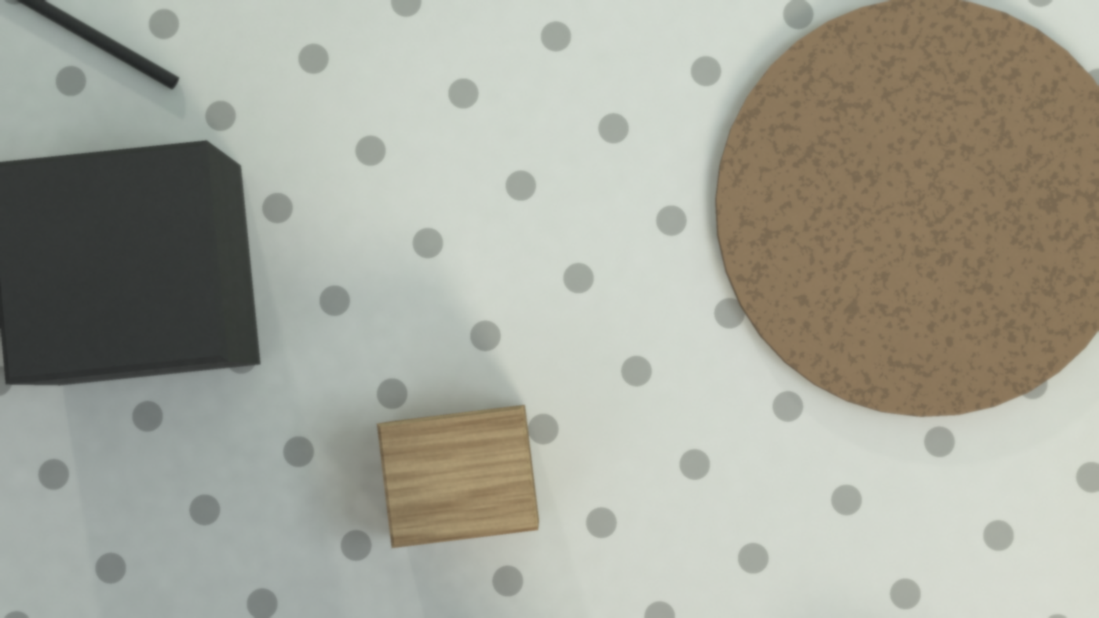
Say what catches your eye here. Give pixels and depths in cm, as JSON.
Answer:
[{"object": "coaster", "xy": [918, 207], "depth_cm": 38.9}]

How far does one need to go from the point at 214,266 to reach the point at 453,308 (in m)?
0.059

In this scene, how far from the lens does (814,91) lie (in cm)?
39.0

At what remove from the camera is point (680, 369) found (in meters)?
0.391

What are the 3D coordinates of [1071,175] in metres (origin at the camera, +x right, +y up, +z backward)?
(0.107, 0.028, -0.389)

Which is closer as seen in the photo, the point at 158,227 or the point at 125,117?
the point at 158,227

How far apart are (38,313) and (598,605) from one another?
0.127m

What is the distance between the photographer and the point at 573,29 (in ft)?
1.294

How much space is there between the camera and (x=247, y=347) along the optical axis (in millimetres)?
375

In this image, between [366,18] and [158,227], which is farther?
[366,18]

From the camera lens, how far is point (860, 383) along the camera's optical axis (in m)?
0.387

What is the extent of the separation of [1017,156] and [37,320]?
19.8cm

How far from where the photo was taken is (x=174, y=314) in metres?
0.350

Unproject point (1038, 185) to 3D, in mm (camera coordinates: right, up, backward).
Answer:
(100, 25, -389)

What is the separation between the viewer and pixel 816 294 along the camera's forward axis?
38.8 centimetres

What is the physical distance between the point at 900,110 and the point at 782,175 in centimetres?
2.8

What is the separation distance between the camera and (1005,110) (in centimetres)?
38.9
